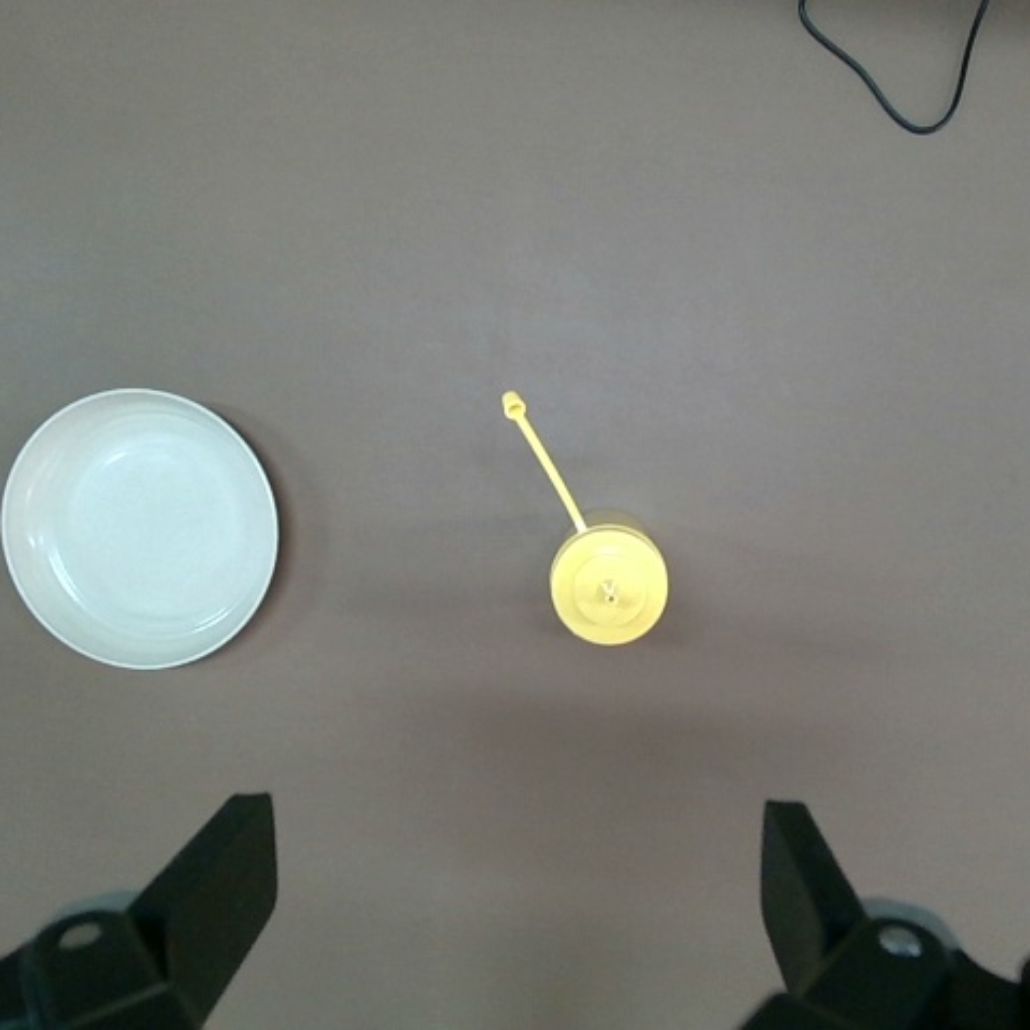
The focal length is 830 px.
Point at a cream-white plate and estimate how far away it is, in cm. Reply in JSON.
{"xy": [138, 520], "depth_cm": 59.9}
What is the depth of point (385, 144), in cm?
58.3
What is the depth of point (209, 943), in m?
0.123
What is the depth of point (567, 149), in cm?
58.0
